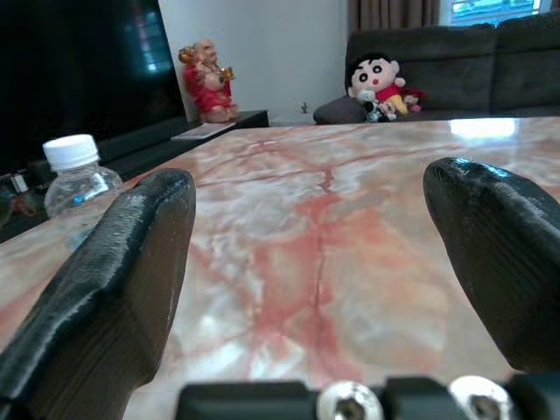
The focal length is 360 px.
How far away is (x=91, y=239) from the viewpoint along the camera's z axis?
0.06 m

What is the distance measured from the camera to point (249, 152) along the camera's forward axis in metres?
0.67

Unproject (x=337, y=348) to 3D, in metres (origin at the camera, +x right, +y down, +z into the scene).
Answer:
(0.037, 0.088, 0.219)

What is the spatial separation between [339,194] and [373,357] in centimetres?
24.7

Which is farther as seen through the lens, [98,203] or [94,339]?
[98,203]

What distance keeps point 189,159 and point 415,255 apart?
50.1cm

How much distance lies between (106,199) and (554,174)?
0.46 meters

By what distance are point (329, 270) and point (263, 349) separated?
0.09 metres

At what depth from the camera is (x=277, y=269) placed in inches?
12.07

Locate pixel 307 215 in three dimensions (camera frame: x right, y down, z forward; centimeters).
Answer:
(3.2, 1.1, 39.3)

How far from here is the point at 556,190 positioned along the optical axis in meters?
0.37

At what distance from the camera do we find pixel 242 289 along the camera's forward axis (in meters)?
0.29

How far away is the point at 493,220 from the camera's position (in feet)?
0.23

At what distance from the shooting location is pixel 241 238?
0.36 m

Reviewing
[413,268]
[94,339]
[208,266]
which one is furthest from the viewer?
[208,266]

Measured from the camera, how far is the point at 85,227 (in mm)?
243

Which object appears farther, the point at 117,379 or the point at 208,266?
the point at 208,266

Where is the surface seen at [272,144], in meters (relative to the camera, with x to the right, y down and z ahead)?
(-0.011, -0.120, 0.699)

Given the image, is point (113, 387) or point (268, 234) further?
point (268, 234)

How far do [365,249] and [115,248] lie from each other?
0.909 ft

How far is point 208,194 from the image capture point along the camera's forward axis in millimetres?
497

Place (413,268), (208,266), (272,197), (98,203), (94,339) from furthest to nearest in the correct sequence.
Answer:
(272,197) → (208,266) → (413,268) → (98,203) → (94,339)

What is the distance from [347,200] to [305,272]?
146mm
